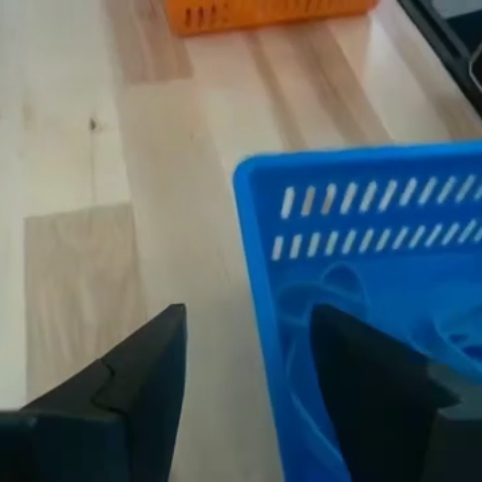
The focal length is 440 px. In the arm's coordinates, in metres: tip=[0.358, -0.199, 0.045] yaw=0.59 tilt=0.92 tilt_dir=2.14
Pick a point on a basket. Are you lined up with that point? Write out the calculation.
Basket: pixel (427, 233)
Where the gripper would land if lowered straight down: (254, 320)
Gap right in the image ≈ 0.074 m
Gap up in the image ≈ 0.051 m
Image right, in the arm's axes = (cos(yaw), sin(yaw)) = (cos(0.59), sin(0.59)) = (0.831, 0.556)
Image up, in the arm's axes = (-sin(yaw), cos(yaw)) = (-0.556, 0.831)
Move = gap right × image right + gap up × image up = 0.074 × (0.831, 0.556) + 0.051 × (-0.556, 0.831) = (0.033, 0.084) m
Goal = tip + move = (0.358, -0.199) + (0.033, 0.084) = (0.391, -0.115) m
Distance to move = √(0.033² + 0.084²) = 0.090 m
Lined up (within 0.02 m)? 0.090 ≥ 0.02, so no
